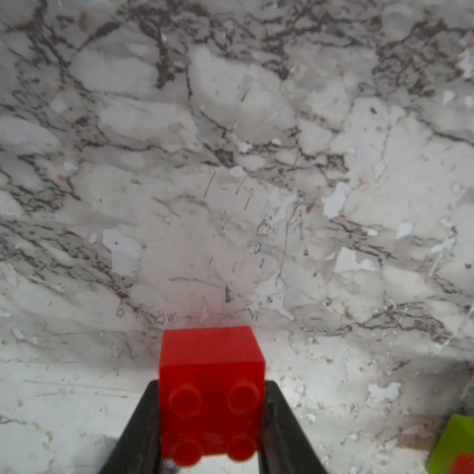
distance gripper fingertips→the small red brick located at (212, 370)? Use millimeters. 24
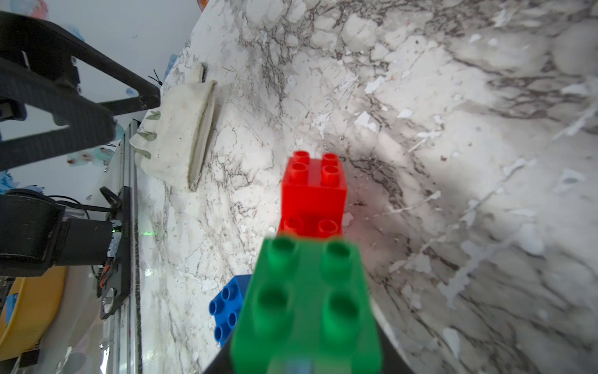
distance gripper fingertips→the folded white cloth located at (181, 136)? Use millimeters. 287
